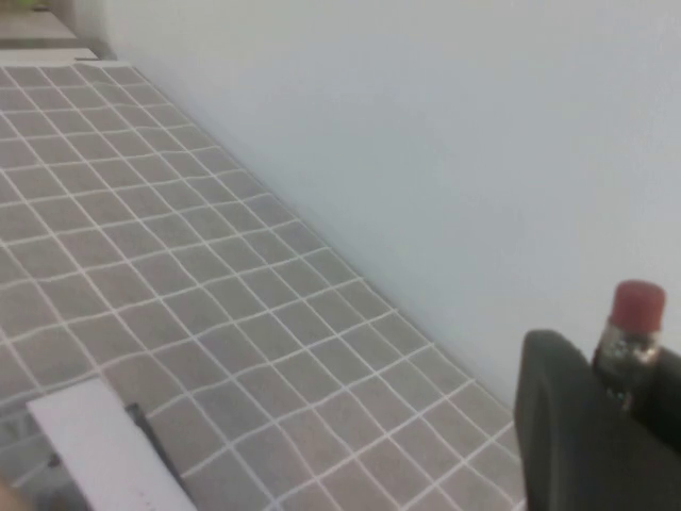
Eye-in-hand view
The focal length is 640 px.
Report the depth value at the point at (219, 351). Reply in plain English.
Approximately 18.5 inches.
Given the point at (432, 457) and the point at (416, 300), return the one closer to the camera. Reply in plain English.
It looks like the point at (432, 457) is nearer.
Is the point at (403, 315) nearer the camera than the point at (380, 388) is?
No
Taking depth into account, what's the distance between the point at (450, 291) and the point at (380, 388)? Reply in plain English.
Somewhere around 4.4 inches.
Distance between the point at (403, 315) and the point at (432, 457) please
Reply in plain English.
Close to 6.0 inches.
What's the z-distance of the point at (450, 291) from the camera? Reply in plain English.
Close to 21.9 inches.
